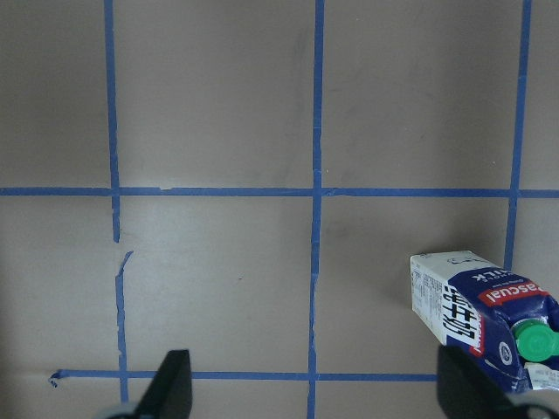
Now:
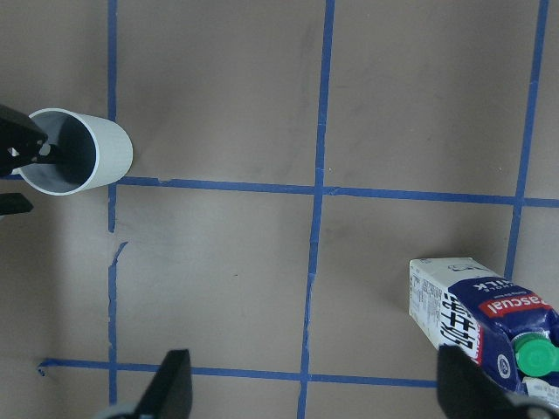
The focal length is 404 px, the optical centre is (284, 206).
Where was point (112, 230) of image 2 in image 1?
[117, 241]
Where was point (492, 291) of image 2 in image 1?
[490, 281]
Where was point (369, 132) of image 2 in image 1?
[364, 132]
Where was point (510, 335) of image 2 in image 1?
[509, 323]
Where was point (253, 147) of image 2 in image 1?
[251, 152]
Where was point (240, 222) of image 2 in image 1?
[242, 226]
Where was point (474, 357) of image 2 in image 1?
[477, 346]
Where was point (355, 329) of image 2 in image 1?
[359, 327]
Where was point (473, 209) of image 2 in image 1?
[470, 203]
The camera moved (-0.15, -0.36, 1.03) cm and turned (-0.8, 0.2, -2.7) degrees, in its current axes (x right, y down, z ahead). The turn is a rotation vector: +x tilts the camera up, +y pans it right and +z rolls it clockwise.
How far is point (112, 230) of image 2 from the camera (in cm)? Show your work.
Match in image 1: (117, 241)
Lens distortion: small
Corrected for the turn = (117, 241) rotated by (0.8, -0.2, 2.7) degrees = (114, 227)
Parallax in y = 227 − 230 = -3 px, too small to triangulate
Depth ≈ 48.7 cm
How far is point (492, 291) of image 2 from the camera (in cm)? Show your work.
Match in image 1: (490, 281)
Lens distortion: small
Corrected for the turn = (490, 281) rotated by (0.8, -0.2, 2.7) degrees = (484, 285)
Parallax in x = 484 − 492 = -8 px, too small to triangulate
Depth ≈ 34.8 cm
